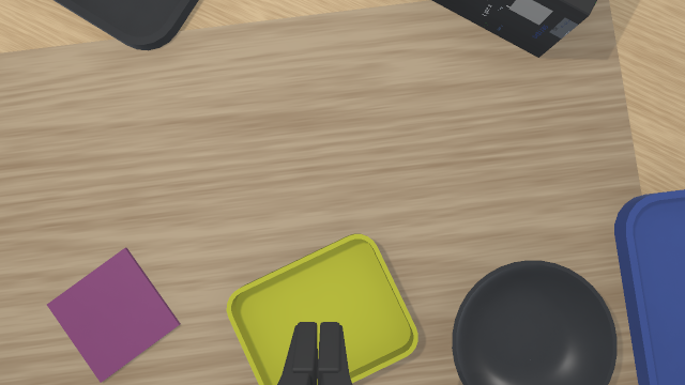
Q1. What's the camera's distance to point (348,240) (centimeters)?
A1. 34.6 cm.

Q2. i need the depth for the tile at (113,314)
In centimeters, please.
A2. 35.6 cm.

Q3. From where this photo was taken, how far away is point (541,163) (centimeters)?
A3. 36.8 cm.

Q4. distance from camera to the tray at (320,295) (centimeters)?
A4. 35.8 cm.

